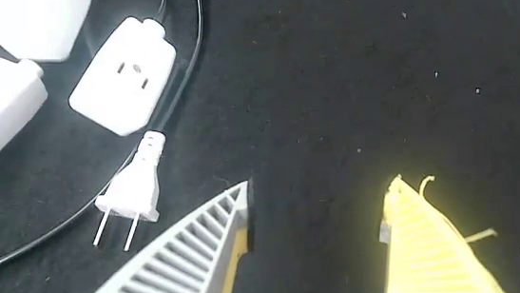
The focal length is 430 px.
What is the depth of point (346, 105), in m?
0.22
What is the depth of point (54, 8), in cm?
19.9
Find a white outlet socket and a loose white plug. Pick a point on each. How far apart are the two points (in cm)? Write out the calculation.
White outlet socket: pixel (124, 76), depth ≈ 19.0 cm
Loose white plug: pixel (131, 191), depth ≈ 17.7 cm
Gap across the image ≈ 4.9 cm
Depth gap = 19.0 − 17.7 = 1.3 cm
Straight-line distance = √(gap across the image² + depth gap²) = √(4.9² + 1.3²) = 5.1 cm
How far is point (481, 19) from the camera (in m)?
0.26
